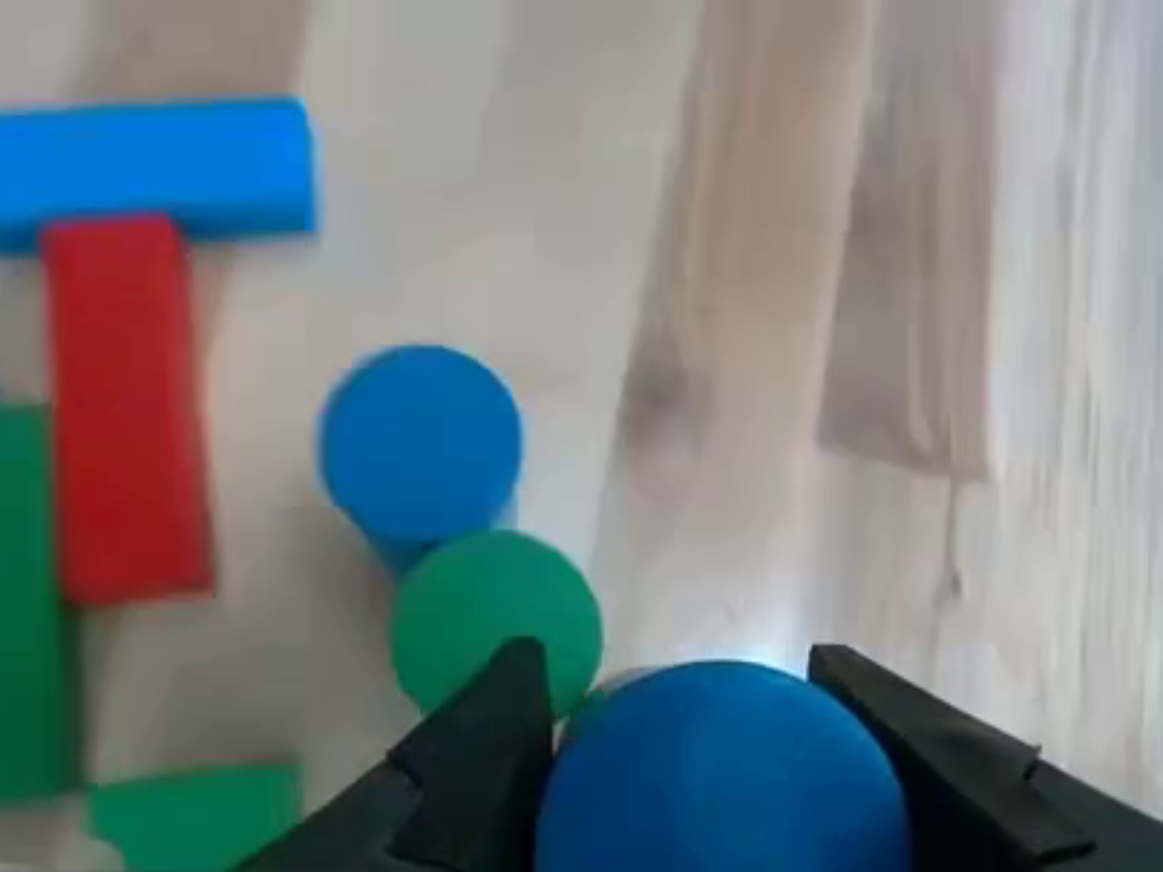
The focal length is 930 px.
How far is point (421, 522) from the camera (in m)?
0.133
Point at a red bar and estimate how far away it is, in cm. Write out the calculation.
Position in the image: (125, 364)
Edges: (110, 218), (138, 600)
Size in the image = sqrt((138 - 110)^2 + (600 - 218)^2) = 383 px
Physical size: about 7.7 cm
Depth = focal length * physical size / size in the image = 930 * 7.7 / 383 = 18.7 cm
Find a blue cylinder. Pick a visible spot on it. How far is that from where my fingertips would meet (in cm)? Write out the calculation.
Where the fingertips would meet: pixel (695, 680), depth: about 10.9 cm
Blue cylinder: pixel (726, 867), depth: about 7.1 cm
Ahead = object depth - fingertip depth = 7.1 - 10.9 = -3.8 cm
Right of the fingertips: about -0.1 cm
Down from the fingertips: about 0.8 cm
Total distance = sqrt(ahead^2 + right^2 + down^2) = sqrt((-3.8)^2 + (-0.1)^2 + 0.8^2) = 3.9 cm
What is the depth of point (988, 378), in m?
0.210
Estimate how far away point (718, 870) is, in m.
0.071
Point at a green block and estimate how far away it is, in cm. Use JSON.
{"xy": [188, 821], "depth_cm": 15.1}
